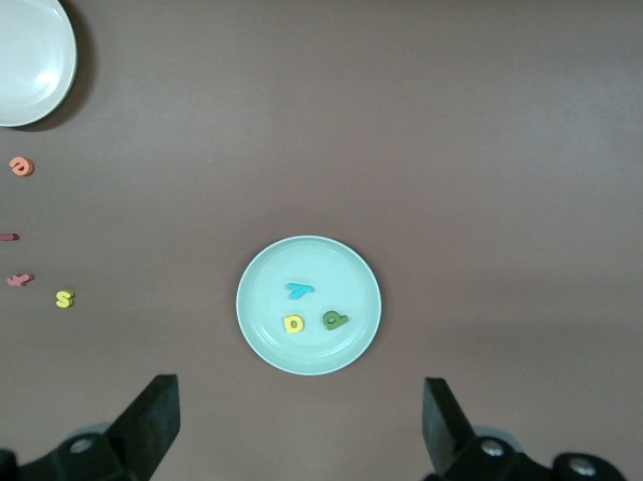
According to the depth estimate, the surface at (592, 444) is 60 cm from the camera.
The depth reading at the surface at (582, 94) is 53 cm.
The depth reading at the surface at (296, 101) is 56 cm.
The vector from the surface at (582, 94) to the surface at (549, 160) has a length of 9 cm.
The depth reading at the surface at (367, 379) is 61 cm.
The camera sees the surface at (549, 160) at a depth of 55 cm.
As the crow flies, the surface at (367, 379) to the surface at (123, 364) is 37 cm.
